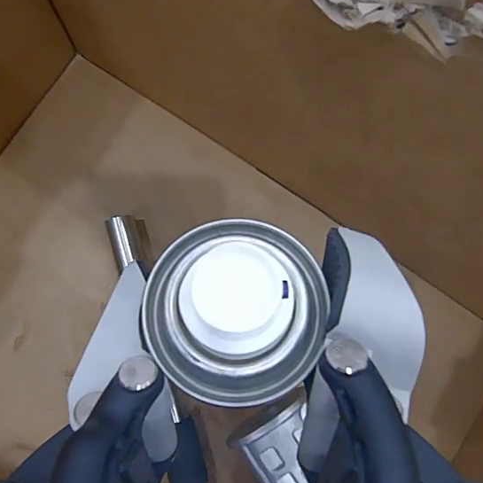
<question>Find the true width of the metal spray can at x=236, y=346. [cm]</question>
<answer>Best guess: 4.4 centimeters.</answer>
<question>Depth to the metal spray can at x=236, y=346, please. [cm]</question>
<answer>I'd estimate 10.2 centimeters.</answer>
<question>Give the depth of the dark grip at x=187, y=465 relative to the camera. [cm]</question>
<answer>Estimated at 19.5 centimeters.</answer>
